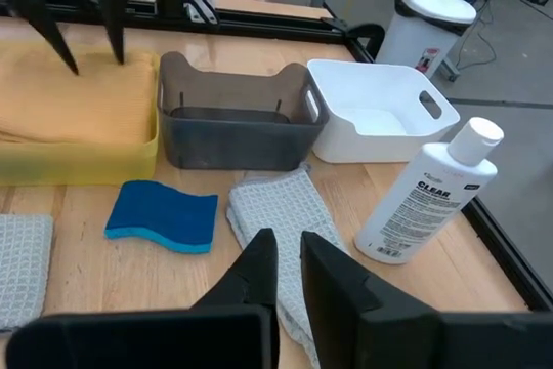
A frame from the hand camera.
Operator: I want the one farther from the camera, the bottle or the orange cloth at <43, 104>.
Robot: orange cloth
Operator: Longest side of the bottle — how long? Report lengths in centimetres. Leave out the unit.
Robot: 17.6
